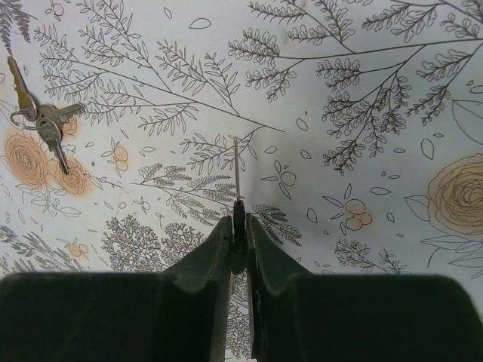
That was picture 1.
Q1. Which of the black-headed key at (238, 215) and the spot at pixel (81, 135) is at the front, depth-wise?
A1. The black-headed key at (238, 215)

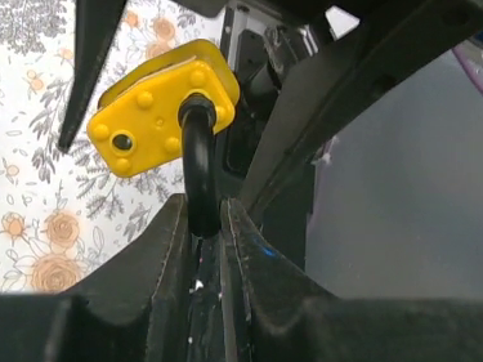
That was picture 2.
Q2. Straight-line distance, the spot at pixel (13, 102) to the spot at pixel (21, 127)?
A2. 2.6 centimeters

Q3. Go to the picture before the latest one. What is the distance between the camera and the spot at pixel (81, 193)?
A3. 21.1 centimeters

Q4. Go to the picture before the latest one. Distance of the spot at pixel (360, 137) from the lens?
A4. 13.7 centimeters

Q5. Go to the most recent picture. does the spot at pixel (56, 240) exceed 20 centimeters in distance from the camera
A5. Yes

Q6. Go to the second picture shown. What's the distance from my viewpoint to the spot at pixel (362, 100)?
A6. 17.7 centimeters

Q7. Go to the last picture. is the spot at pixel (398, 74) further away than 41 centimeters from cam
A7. No

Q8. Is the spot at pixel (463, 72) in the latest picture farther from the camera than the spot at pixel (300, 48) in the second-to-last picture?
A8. Yes

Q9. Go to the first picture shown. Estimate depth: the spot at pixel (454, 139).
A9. 12.5 centimeters

